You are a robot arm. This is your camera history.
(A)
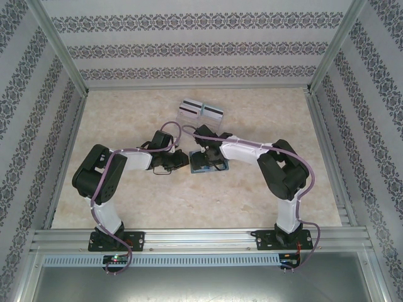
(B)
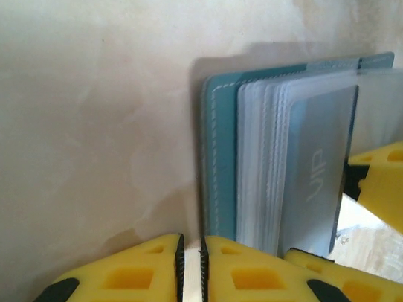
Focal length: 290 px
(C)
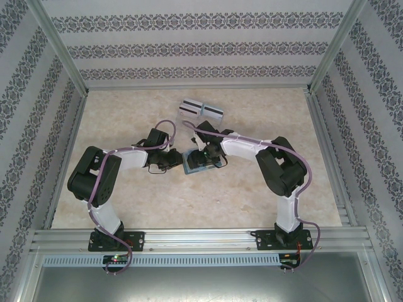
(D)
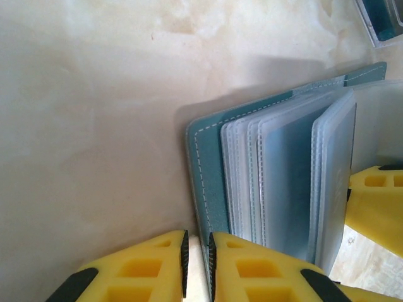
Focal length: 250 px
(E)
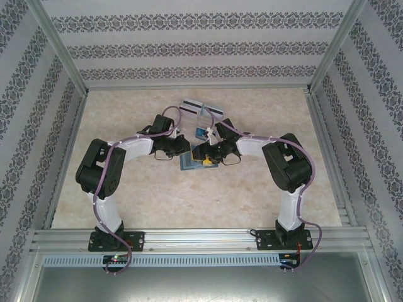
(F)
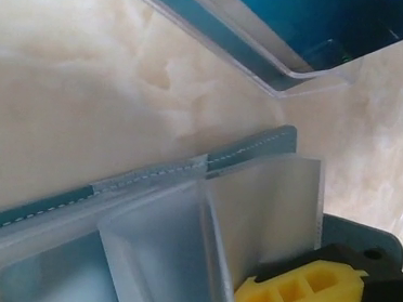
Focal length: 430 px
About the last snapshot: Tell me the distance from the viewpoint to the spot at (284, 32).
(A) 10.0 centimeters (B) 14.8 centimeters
(B)
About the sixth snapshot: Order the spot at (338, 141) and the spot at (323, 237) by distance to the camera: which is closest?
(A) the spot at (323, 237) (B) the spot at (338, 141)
(A)
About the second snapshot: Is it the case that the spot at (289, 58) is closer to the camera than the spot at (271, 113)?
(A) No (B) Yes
(A)
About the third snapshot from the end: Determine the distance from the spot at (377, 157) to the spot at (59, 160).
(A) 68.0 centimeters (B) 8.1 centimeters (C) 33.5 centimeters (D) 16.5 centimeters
(D)
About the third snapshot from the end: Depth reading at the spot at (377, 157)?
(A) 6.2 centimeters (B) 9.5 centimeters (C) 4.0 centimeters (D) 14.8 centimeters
(D)
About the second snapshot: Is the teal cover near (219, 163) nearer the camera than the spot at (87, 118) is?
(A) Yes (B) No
(B)
